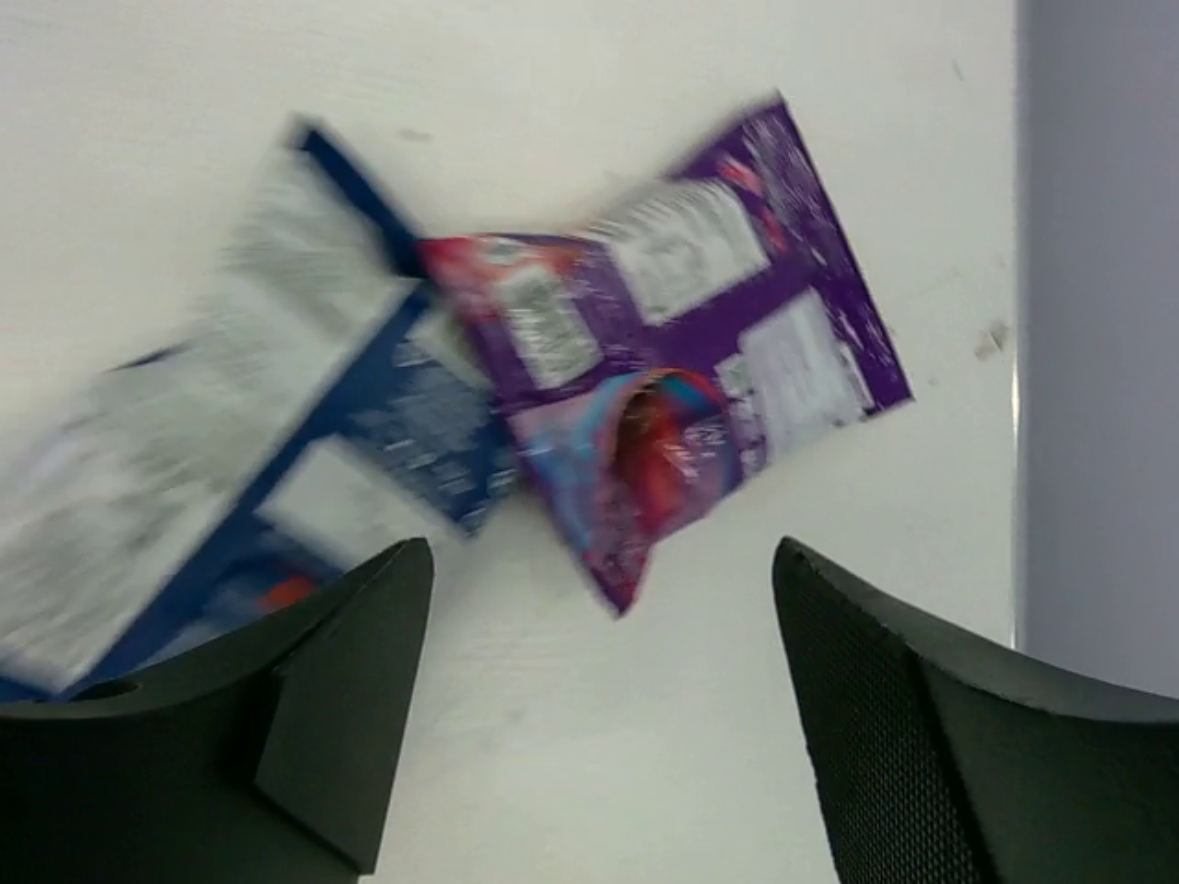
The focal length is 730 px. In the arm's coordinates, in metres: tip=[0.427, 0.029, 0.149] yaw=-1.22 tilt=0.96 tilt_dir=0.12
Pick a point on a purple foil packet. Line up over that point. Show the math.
Purple foil packet: at (684, 389)
Spot straight below the gripper: (496, 515)
Offset right in the image: about 0.055 m
Offset up in the image: about 0.044 m
Image right, in the arm's axes = (cos(yaw), sin(yaw)) = (cos(-1.22), sin(-1.22)) = (0.344, -0.939)
Image up, in the arm's axes = (-sin(yaw), cos(yaw)) = (0.939, 0.344)
Move = offset right * image right + offset up * image up = 0.055 * (0.344, -0.939) + 0.044 * (0.939, 0.344) = (0.060, -0.037) m
Target = tip + move = (0.427, 0.029) + (0.060, -0.037) = (0.487, -0.008) m
Length of the move = sqrt(0.060^2 + (-0.037)^2) = 0.070 m
Already lined up (within 0.02 m)? 0.070 >= 0.02, so no
